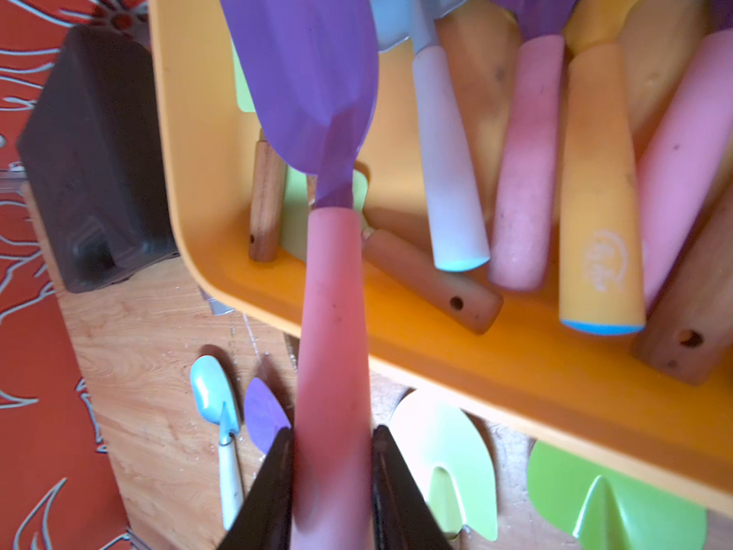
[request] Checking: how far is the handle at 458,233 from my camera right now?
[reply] roughly 14.5cm
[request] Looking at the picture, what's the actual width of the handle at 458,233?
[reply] roughly 2.2cm
